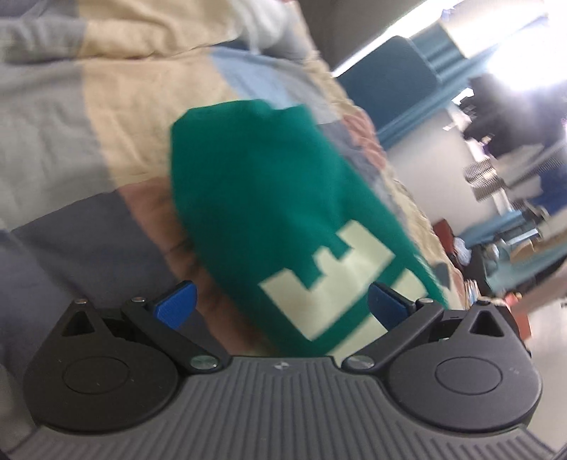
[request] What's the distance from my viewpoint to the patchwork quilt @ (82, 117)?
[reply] Approximately 0.19 m.
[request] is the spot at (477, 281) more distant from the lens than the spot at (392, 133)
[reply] No.
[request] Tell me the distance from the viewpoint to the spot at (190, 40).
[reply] Approximately 0.32 m.
